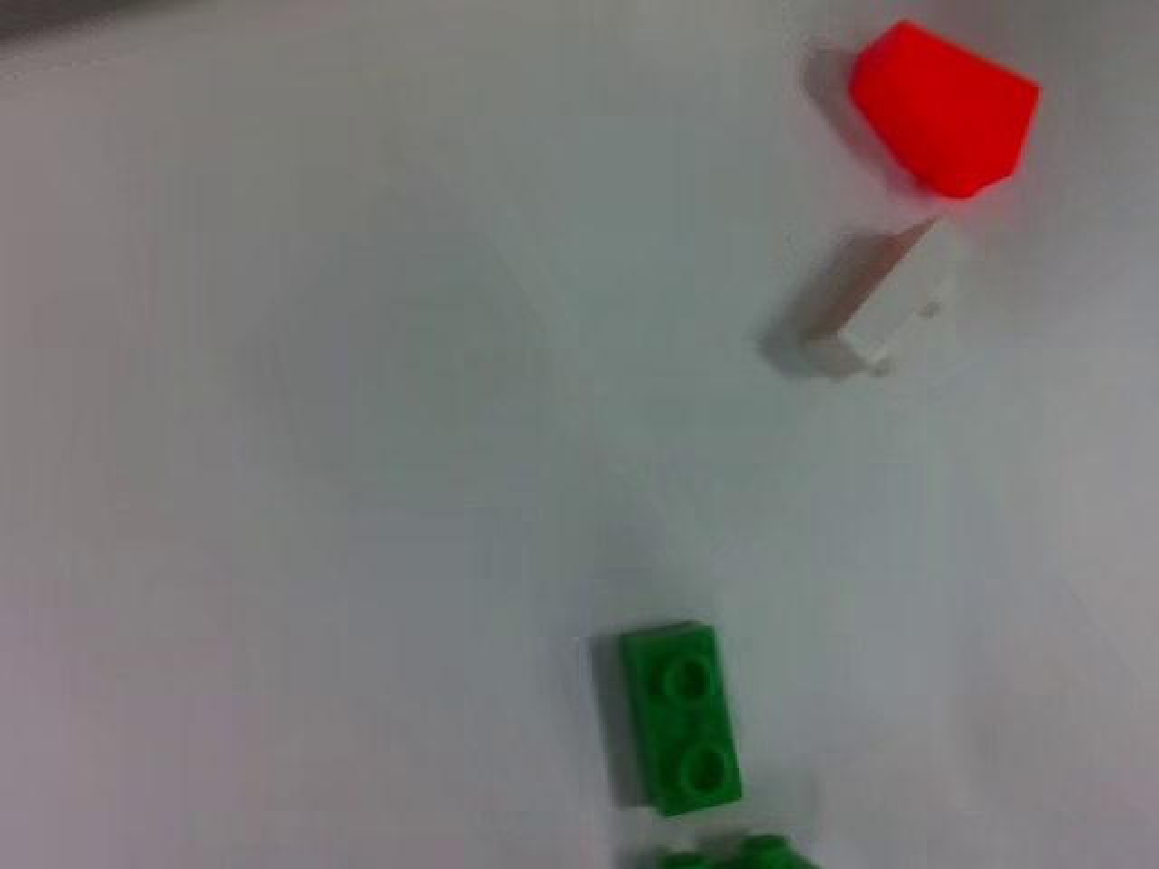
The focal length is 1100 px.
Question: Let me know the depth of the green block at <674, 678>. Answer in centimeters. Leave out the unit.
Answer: 19.8

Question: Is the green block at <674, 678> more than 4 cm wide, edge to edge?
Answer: No.

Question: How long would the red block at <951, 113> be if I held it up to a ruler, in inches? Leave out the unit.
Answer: 1.4

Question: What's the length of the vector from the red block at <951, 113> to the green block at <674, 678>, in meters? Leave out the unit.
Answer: 0.118

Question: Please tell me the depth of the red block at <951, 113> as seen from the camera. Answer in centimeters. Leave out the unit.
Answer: 21.0

